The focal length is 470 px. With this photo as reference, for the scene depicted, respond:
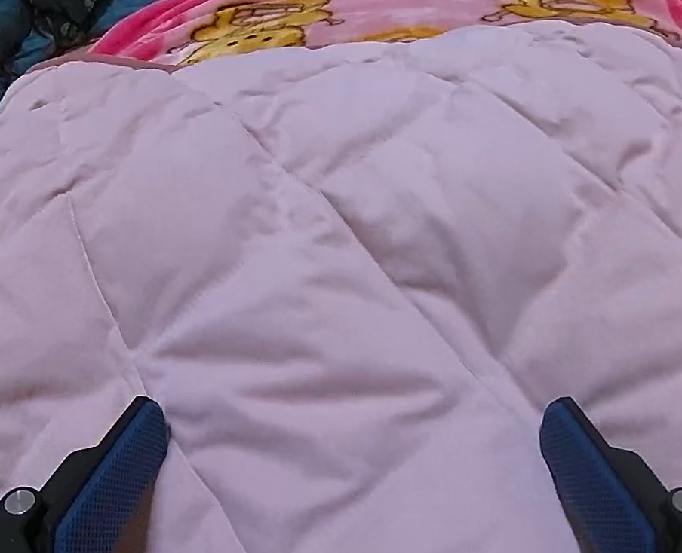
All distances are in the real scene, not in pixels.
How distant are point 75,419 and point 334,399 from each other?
0.071m

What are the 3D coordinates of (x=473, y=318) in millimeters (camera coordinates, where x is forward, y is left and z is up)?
(112, -33, -10)

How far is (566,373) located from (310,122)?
11.5 cm

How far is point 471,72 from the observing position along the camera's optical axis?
16.3 centimetres

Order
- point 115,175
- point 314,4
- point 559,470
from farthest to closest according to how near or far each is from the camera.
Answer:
point 314,4 → point 115,175 → point 559,470

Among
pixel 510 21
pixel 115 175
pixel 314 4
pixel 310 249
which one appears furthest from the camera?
pixel 314 4

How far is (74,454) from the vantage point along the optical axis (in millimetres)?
81

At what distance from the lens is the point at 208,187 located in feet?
0.463

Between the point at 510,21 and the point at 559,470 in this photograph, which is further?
the point at 510,21

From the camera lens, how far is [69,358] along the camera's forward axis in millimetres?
116

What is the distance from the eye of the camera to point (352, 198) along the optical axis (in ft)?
0.422

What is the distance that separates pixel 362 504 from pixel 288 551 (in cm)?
1.9

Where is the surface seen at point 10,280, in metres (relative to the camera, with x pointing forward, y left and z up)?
(0.130, 0.114, -0.002)

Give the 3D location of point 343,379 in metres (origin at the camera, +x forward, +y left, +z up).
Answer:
(0.101, -0.001, -0.023)

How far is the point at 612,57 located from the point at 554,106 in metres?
0.067

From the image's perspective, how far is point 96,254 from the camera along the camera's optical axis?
132mm

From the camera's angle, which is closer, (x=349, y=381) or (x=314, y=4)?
(x=349, y=381)

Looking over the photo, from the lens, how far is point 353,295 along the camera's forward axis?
0.368 ft

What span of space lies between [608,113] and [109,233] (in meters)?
0.177

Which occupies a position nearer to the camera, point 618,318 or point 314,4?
point 618,318

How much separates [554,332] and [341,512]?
66 mm

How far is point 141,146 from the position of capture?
162 mm

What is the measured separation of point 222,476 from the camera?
0.094 m
